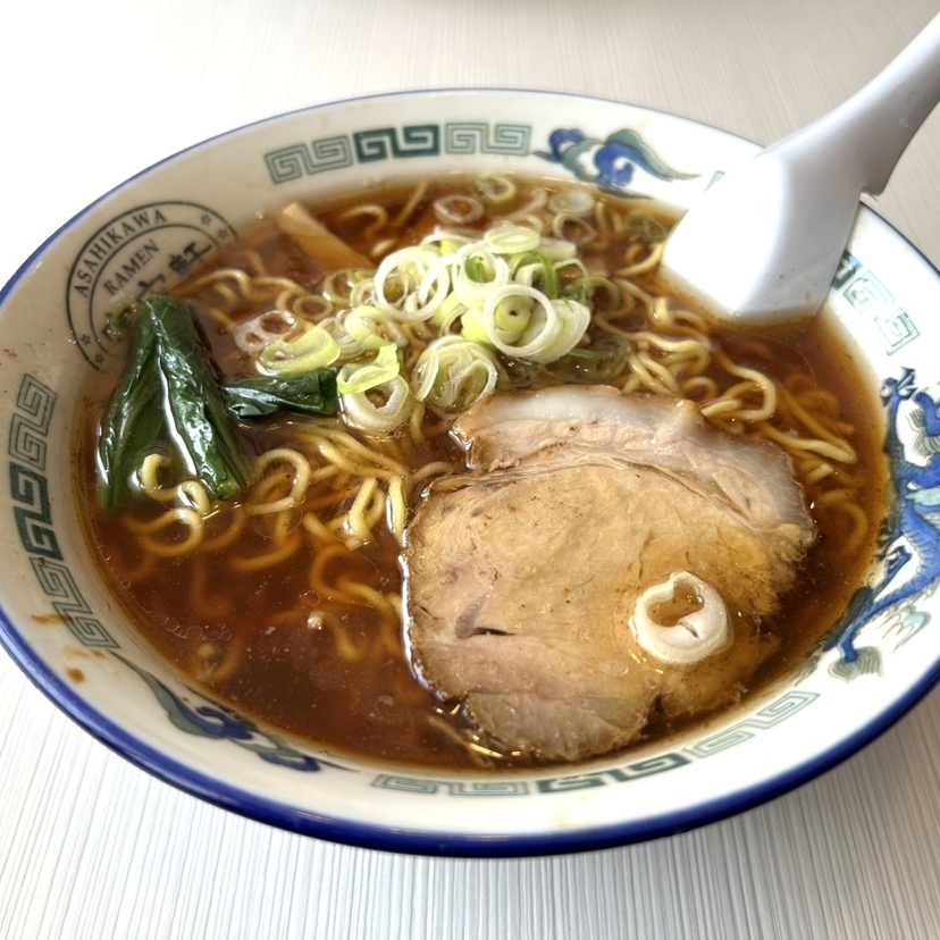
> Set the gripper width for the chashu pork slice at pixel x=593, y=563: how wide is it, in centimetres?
Approximately 8.5 centimetres
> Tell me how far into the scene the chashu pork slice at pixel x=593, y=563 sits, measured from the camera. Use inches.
Approximately 8.9 inches
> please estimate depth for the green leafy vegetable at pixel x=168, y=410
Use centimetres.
Approximately 25.2 centimetres
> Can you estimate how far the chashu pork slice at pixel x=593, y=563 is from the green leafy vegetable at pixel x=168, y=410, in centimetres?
Approximately 10.0 centimetres
